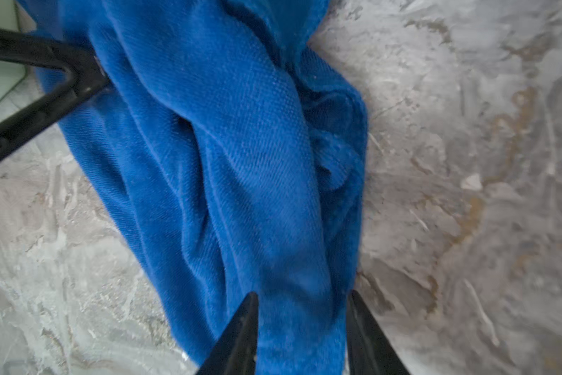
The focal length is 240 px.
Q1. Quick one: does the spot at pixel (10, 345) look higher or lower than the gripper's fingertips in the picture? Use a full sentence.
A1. In the picture, the spot at pixel (10, 345) appears lower than the gripper's fingertips.

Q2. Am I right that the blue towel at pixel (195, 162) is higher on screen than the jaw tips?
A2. Yes.

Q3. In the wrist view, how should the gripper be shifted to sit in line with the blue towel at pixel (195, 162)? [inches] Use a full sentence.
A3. To aim the arm at the blue towel, jog it 2 in to the left and 2 in up.

